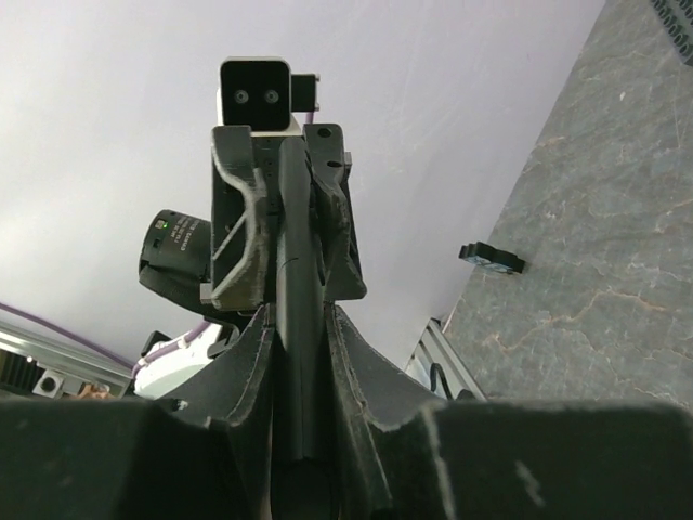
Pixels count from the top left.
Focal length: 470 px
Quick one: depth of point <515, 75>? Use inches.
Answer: 28.3 inches.
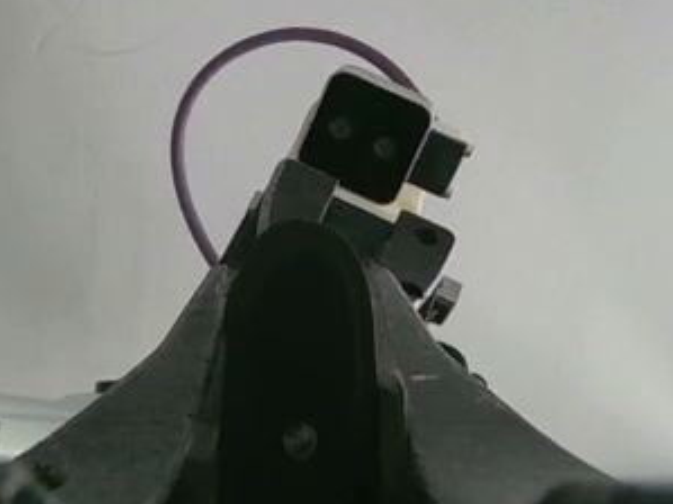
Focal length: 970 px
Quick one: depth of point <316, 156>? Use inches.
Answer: 14.3 inches.
